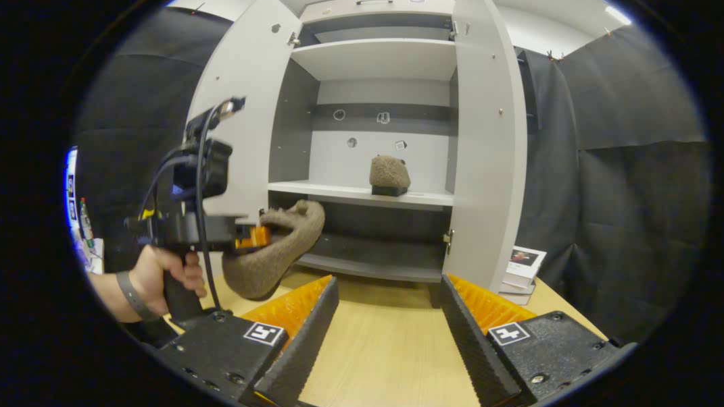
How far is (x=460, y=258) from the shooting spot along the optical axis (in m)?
0.326

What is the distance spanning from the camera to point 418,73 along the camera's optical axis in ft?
1.842

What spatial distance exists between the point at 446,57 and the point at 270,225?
0.603 metres

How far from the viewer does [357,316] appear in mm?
448

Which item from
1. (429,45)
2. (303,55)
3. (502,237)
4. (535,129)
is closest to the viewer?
(502,237)

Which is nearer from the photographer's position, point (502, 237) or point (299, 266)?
point (502, 237)

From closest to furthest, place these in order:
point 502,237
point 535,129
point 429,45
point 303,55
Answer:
point 502,237 → point 429,45 → point 303,55 → point 535,129

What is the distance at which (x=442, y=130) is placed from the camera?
2.067 ft

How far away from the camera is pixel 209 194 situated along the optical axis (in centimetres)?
15.6

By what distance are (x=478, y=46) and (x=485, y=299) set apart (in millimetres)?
383

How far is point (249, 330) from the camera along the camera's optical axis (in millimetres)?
70

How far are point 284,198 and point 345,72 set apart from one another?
50.8 centimetres

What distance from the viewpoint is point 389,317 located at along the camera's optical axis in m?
0.443

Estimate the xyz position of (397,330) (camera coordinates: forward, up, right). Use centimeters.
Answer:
(39.4, -31.6, 6.8)

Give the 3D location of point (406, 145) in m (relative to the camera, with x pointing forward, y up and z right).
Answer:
(0.673, 0.215, 0.143)

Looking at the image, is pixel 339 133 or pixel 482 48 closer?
pixel 482 48

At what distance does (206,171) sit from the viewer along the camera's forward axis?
0.479ft

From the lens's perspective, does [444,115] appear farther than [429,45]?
Yes

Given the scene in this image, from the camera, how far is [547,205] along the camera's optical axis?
2.626ft

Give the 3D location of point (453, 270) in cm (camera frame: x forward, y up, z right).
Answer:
(35.8, -14.3, 16.5)

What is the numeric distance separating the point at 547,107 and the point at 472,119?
0.939 m

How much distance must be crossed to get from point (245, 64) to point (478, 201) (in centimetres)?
54.9

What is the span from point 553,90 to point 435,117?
0.845 metres
